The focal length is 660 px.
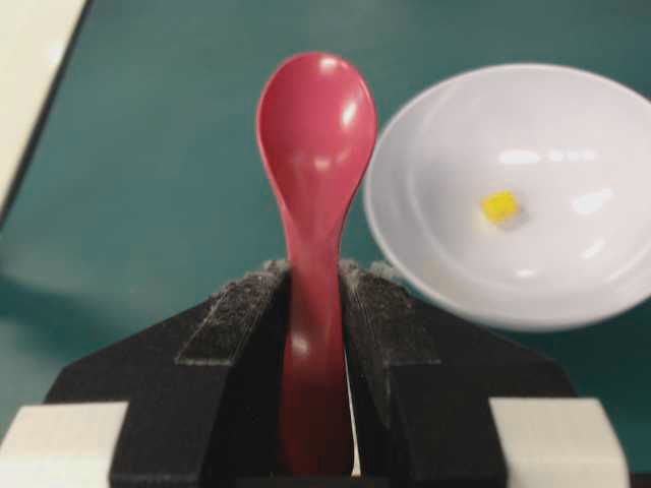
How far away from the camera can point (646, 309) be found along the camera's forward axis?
13.32 inches

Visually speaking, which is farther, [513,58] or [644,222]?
[513,58]

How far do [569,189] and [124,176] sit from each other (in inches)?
11.13

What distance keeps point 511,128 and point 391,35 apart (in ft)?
0.514

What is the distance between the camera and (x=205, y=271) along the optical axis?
15.49 inches

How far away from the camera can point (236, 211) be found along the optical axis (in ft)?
1.362

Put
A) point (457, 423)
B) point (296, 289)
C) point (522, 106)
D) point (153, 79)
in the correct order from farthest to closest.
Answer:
point (153, 79) → point (522, 106) → point (296, 289) → point (457, 423)

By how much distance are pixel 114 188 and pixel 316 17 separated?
0.207 metres

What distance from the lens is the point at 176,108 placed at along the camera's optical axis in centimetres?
47.8

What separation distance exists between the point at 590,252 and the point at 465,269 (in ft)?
0.212

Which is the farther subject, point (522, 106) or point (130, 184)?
point (130, 184)

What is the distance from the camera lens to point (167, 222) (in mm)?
419

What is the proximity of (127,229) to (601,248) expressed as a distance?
0.919 feet

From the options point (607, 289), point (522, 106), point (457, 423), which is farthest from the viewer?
point (522, 106)

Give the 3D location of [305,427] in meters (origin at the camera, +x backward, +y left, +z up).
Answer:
(-0.151, 0.004, -0.040)

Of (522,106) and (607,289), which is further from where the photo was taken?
(522,106)

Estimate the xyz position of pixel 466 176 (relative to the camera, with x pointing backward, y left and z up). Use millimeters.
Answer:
(-378, -83, 44)

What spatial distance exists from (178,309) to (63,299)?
7.4 centimetres

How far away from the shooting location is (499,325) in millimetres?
283

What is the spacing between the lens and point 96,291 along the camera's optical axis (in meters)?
0.397

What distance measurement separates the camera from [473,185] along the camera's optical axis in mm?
378

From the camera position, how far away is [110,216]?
0.429 metres

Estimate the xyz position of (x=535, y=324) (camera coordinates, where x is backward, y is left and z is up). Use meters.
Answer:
(-0.275, -0.089, -0.030)
